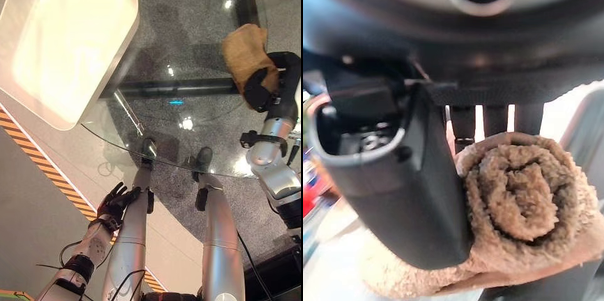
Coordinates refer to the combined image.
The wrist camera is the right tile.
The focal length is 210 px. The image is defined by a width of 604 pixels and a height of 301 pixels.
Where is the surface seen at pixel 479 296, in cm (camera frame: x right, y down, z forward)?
(2.0, 11.9, 16.5)

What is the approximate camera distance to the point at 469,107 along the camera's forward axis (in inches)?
3.97

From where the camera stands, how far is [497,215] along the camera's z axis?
0.241ft

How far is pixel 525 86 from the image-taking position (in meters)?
0.063

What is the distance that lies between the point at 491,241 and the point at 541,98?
0.175 feet

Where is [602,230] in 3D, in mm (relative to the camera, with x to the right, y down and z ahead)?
(71, 38, 92)

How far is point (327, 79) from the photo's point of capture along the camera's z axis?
5.6 centimetres

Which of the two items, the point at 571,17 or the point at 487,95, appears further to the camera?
the point at 487,95

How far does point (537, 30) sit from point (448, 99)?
34 mm

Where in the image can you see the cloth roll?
(525, 199)

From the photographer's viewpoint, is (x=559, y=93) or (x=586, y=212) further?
(x=586, y=212)

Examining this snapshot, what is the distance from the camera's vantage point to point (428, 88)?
66mm

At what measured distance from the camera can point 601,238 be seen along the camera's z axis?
0.298 ft

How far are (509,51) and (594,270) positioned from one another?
13.0cm

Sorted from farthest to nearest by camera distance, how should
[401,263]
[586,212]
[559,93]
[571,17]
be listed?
1. [401,263]
2. [586,212]
3. [559,93]
4. [571,17]

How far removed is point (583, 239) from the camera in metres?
0.088

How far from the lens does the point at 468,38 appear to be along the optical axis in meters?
0.050
